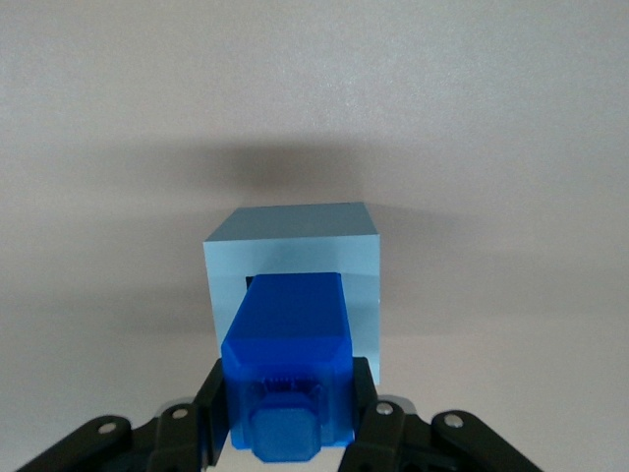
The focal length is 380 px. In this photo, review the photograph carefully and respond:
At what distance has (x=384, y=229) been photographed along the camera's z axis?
0.887ft

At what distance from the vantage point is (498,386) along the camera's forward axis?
309 millimetres

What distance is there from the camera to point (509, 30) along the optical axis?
0.762ft

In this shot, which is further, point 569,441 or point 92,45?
point 569,441

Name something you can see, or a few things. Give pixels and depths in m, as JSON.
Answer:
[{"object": "light-gray plastic cube", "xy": [293, 258], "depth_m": 0.194}, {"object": "small bright-blue plastic block", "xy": [287, 348], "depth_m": 0.136}]

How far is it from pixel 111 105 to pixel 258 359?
209mm

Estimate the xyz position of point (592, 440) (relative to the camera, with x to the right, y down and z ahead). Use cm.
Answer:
(23.5, 17.5, 32.3)

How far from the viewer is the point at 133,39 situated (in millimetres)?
236

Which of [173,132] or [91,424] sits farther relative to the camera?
[173,132]

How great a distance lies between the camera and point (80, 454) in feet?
0.297

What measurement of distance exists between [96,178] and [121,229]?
0.039m

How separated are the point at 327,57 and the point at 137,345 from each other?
0.259 meters

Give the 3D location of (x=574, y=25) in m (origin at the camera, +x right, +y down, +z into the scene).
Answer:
(0.157, -0.130, 0.231)

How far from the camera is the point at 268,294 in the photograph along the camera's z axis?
17.5cm

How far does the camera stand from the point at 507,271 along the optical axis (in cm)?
27.9

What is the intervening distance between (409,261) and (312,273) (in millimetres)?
108

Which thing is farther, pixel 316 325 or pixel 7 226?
pixel 7 226

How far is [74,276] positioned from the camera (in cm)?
28.5
